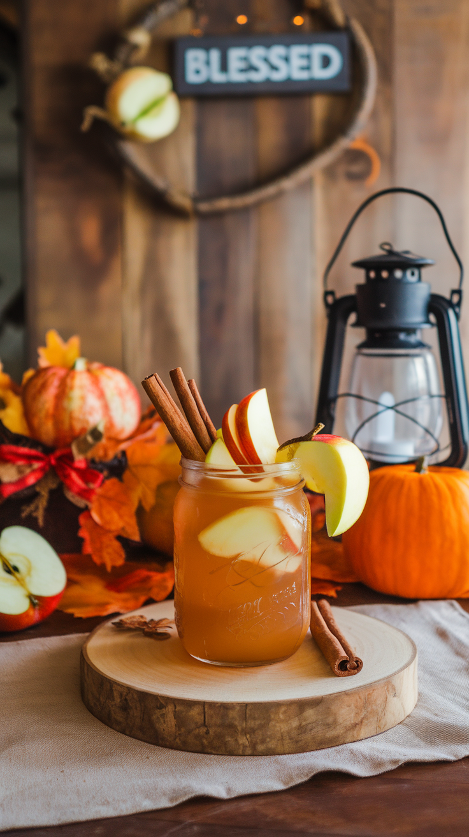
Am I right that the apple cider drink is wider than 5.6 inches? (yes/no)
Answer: no
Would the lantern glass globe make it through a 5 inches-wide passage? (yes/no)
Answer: yes
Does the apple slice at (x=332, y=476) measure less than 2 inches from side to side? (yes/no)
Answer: yes
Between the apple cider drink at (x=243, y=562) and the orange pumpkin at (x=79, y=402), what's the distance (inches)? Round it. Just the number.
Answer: 12
